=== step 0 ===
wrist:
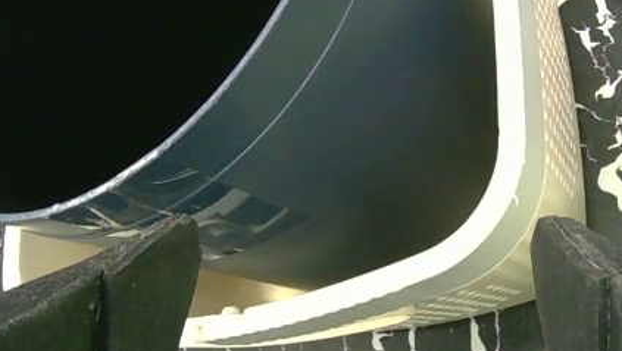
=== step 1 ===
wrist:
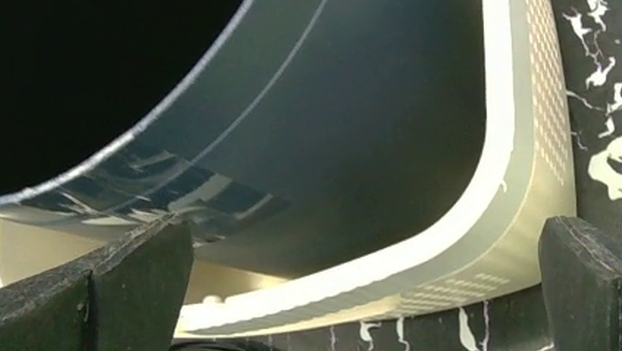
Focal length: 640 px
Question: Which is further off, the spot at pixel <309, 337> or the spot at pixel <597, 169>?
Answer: The spot at pixel <309, 337>.

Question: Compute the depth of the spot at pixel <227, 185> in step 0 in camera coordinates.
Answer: Around 20.5 centimeters.

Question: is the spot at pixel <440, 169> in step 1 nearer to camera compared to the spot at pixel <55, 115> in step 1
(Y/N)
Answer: Y.

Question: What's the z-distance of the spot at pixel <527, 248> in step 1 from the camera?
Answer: Around 28.3 centimeters.

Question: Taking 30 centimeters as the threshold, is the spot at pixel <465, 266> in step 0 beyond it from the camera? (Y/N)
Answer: N.

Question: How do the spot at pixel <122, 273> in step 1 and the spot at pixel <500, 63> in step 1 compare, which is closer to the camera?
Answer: The spot at pixel <122, 273> in step 1.

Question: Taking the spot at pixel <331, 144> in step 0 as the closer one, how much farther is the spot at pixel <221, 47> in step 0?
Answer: Around 21.9 centimeters.

